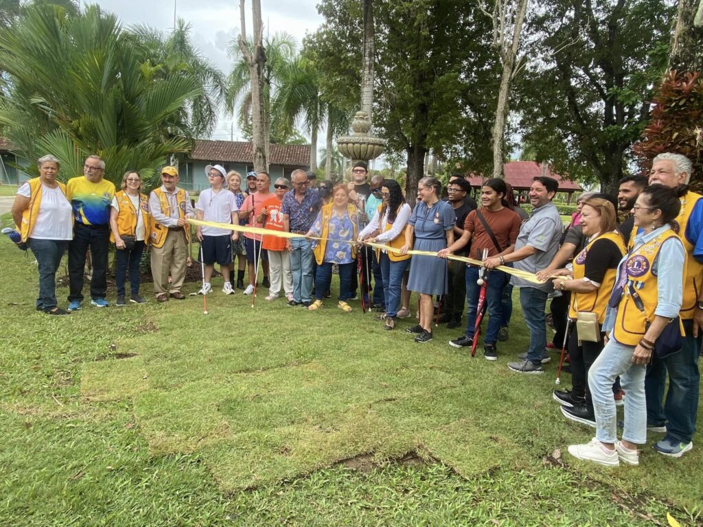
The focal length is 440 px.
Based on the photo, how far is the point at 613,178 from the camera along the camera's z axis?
589 inches

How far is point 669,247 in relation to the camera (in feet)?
8.14

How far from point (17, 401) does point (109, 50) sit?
17.4 feet

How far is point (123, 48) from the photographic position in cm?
670

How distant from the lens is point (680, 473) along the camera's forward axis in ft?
8.95

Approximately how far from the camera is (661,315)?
2453mm

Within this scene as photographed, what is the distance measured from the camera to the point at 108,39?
21.4 feet

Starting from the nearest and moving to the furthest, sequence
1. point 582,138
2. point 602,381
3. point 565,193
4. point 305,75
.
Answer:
1. point 602,381
2. point 582,138
3. point 305,75
4. point 565,193

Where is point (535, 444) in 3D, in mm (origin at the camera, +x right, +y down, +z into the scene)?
(1255, 1236, 2992)

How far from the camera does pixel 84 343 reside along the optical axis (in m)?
4.48

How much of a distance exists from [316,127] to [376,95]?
7787mm

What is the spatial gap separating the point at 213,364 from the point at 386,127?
14.9 metres

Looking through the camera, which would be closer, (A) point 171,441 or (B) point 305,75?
(A) point 171,441

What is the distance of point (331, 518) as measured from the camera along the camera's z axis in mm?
2254

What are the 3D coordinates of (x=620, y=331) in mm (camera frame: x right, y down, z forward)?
(1614, 409, 2633)

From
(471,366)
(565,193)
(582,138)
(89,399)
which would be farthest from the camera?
(565,193)

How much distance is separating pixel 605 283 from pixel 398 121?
14.9 m

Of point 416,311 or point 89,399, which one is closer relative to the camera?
point 89,399

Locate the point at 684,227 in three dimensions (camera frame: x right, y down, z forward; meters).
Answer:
(2.18, -0.24, 2.88)

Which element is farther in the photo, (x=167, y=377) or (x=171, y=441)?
(x=167, y=377)

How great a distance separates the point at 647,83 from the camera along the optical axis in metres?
10.9

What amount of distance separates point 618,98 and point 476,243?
8.97 m

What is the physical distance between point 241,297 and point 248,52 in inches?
229
